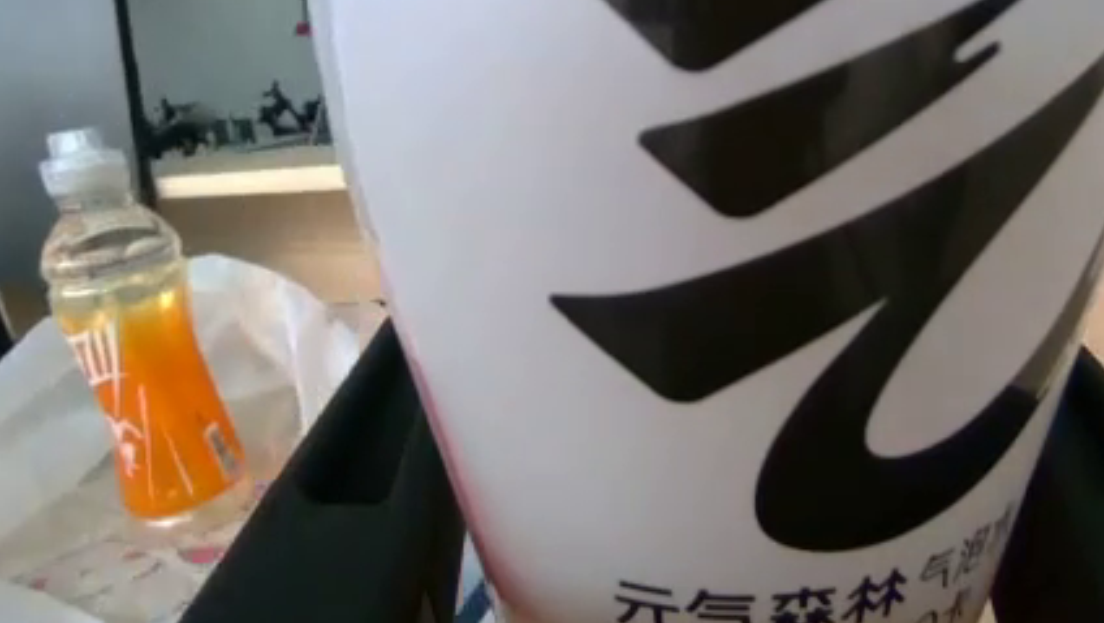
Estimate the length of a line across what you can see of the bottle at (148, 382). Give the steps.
Physical size ≈ 22.1 cm
Endpoints: (71, 131), (193, 527)
Size in pixels = √((193 - 71)² + (527 - 131)²) = 414 px
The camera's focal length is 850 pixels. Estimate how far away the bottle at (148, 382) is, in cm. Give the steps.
Depth = focal length · physical size / size in pixels = 850 · 22.1 / 414 = 45.4 cm
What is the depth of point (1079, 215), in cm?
6.2
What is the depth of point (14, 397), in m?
0.492
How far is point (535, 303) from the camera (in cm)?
6.1
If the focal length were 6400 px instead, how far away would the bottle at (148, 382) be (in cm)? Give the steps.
Depth = focal length · physical size / size in pixels = 6400 · 22.1 / 414 = 341.6 cm
